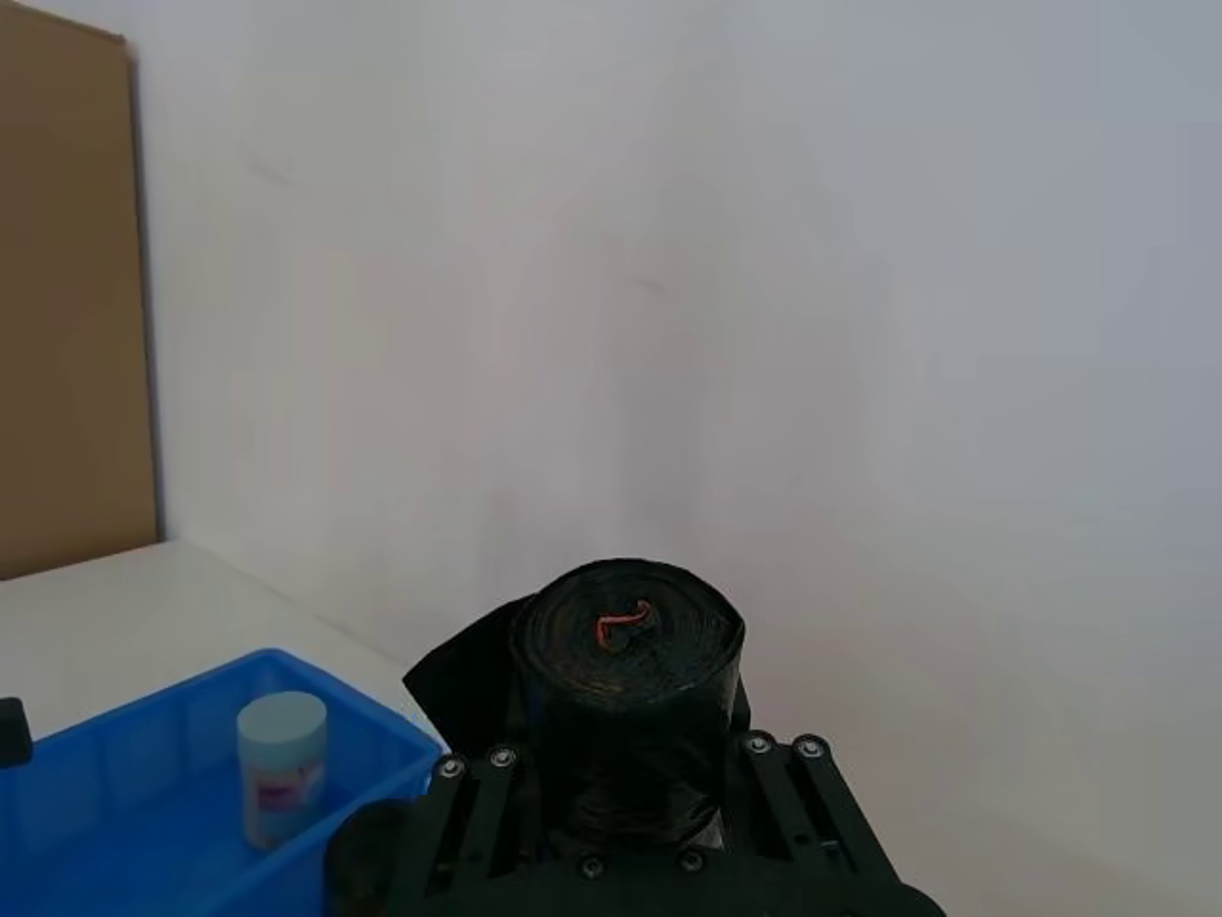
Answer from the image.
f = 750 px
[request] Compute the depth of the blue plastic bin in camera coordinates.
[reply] around 18.1 inches
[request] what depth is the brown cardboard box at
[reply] around 29.6 inches
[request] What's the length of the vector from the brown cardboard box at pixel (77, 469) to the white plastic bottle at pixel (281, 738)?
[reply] around 19.7 inches
